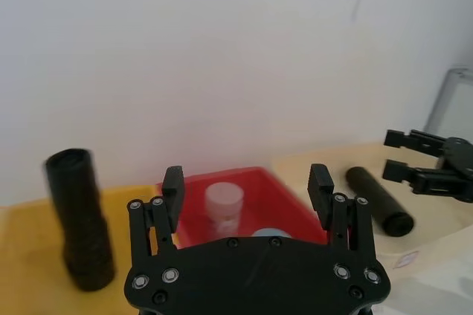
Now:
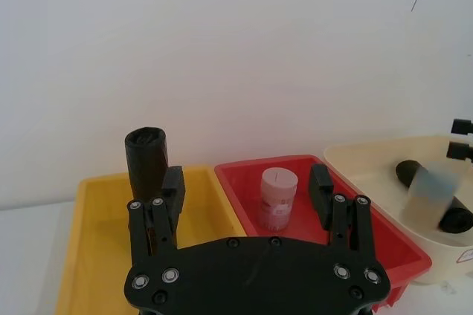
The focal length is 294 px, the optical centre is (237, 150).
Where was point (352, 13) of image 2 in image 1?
[291, 26]
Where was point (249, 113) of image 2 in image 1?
[193, 127]
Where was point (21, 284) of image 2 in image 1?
out of view
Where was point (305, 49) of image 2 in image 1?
[247, 62]
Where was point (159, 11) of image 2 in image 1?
[87, 24]
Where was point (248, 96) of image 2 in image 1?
[190, 111]
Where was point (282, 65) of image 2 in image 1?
[225, 78]
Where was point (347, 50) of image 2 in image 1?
[289, 63]
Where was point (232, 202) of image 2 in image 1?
hidden
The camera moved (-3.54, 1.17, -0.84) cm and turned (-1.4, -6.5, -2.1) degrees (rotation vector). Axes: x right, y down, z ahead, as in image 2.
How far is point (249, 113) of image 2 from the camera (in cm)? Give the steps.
In image 1: (193, 127)
Lens distortion: small
Without the rotation = (193, 127) rotated by (1.4, 6.5, 2.1) degrees = (228, 119)
Disparity in x = 228 - 249 = -21 px
Pixels from centre = 228 - 237 = -9 px
Depth = (focal length · move right - pixels from centre · move ahead) / disparity = (294 · (-3.54) - (-9) · (-0.84)) / (-21) = (-1040.76 - 7.56) / (-21) = -1048.32 / (-21) = 49.9 cm
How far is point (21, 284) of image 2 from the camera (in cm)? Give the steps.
In image 1: out of view, so can't triangulate
Depth ≈ 35.2 cm
